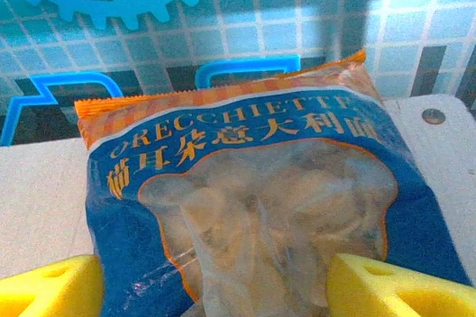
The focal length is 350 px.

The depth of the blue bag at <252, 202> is 14 centimeters.
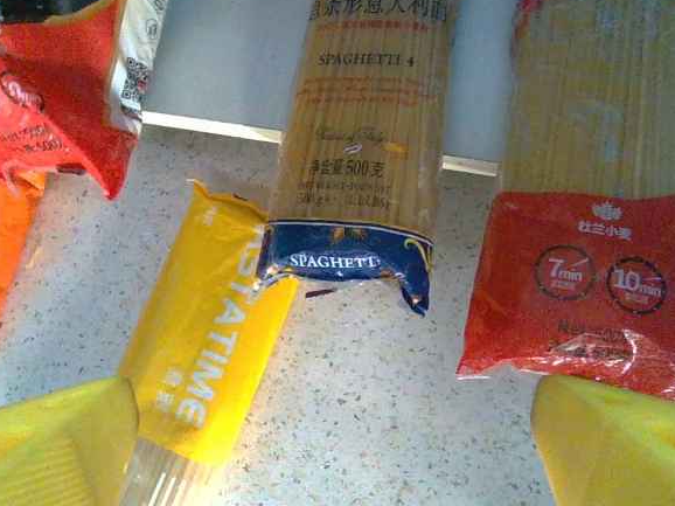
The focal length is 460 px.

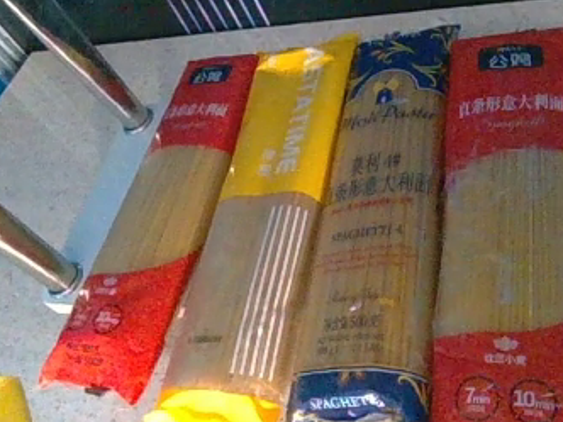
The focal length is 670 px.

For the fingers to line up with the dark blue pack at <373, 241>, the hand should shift 4 centimeters to the right.
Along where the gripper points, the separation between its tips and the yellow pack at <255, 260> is 27 centimeters.
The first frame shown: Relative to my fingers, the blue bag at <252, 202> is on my right.
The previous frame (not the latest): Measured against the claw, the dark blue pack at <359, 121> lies right.
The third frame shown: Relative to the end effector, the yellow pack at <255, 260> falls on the left.
